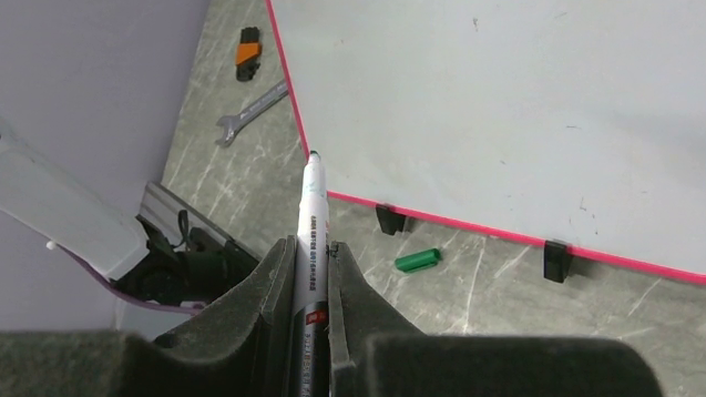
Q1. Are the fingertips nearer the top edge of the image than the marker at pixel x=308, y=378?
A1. Yes.

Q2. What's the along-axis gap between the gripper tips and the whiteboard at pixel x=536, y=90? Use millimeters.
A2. 151 millimeters.

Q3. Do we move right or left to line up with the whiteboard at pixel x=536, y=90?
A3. It's right for the whiteboard at pixel x=536, y=90.

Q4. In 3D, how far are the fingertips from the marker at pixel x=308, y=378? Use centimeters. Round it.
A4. 5 centimeters in a straight line.

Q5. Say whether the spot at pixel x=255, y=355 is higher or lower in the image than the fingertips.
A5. The spot at pixel x=255, y=355 is lower in the image.

